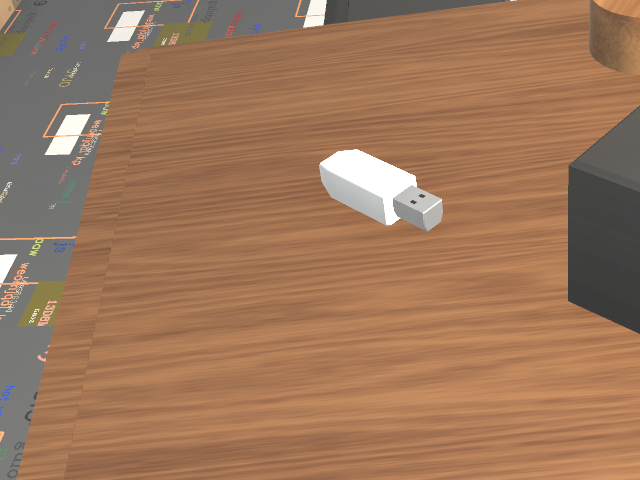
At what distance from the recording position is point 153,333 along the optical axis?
0.299 m

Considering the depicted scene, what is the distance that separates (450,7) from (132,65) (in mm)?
393

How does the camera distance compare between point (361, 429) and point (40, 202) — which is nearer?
point (361, 429)

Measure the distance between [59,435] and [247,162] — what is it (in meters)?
0.118

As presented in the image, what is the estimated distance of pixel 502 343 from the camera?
27.9 cm

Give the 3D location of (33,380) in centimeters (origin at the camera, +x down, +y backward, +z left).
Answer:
(8.5, -68.3, 17.4)

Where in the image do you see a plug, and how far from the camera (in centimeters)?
(379,190), 31.7 centimeters

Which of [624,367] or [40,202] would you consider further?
[40,202]

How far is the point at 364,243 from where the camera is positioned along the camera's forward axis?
317 mm

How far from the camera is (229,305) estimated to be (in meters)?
0.304

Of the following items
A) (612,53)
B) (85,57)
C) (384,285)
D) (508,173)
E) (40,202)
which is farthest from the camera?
(85,57)

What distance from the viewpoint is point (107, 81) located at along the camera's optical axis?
966mm

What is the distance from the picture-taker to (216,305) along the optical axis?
305 mm

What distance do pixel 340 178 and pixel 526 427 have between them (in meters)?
0.101

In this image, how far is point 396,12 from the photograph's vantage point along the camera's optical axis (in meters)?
0.652

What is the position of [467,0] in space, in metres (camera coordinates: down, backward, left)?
(-0.174, -0.817, -0.107)

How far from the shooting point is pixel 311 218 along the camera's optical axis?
330 millimetres

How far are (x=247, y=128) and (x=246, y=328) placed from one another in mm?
98
